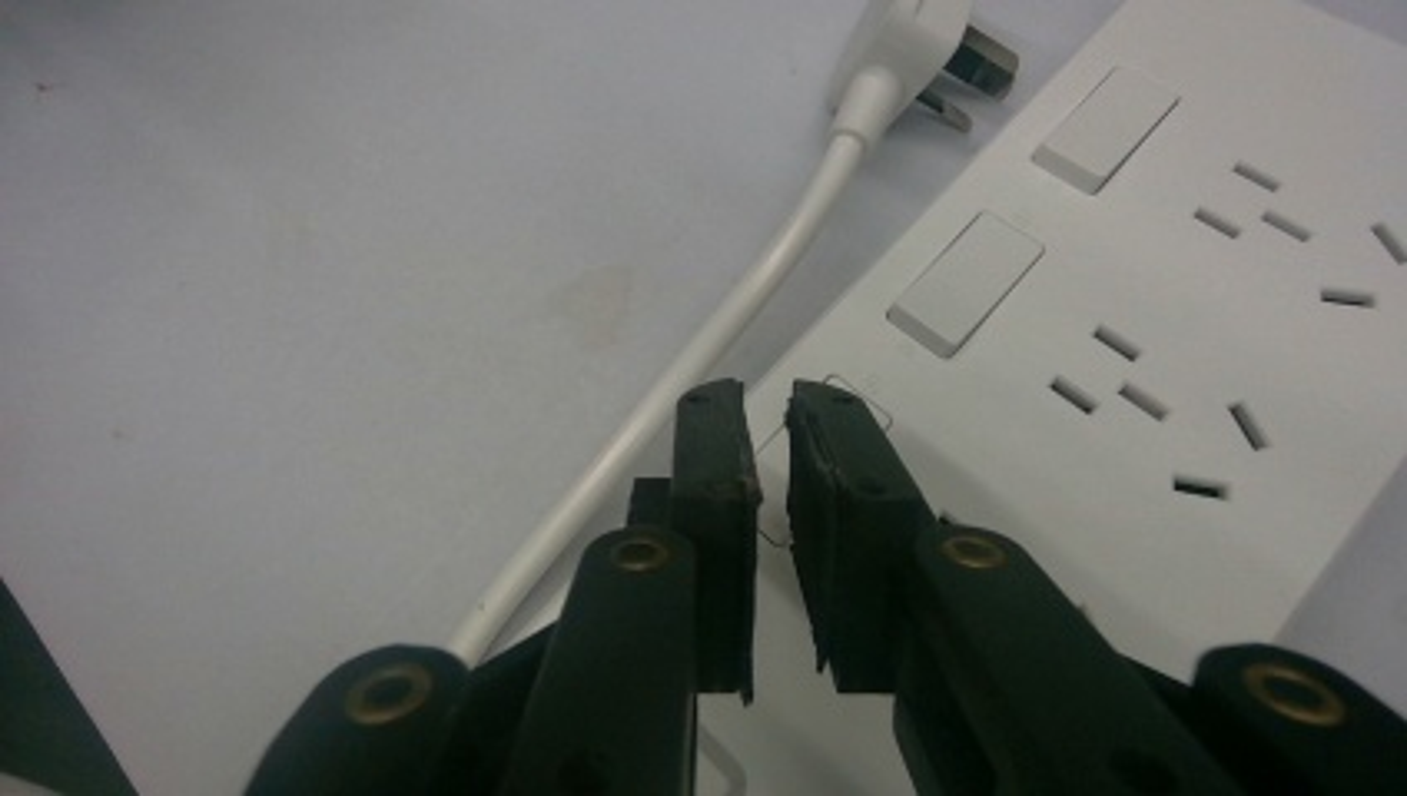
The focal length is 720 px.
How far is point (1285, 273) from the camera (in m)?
0.124
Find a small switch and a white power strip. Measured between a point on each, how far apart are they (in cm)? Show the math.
Small switch: pixel (950, 300), depth ≈ 13.0 cm
White power strip: pixel (1119, 339), depth ≈ 12.4 cm
Difference across the image ≈ 2.9 cm
Depth difference = 13.0 - 12.4 = 0.6 cm
Distance = √(difference across the image² + depth difference²) = √(2.9² + 0.6²) = 3.0 cm
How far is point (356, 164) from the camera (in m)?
0.195
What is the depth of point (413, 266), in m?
0.180
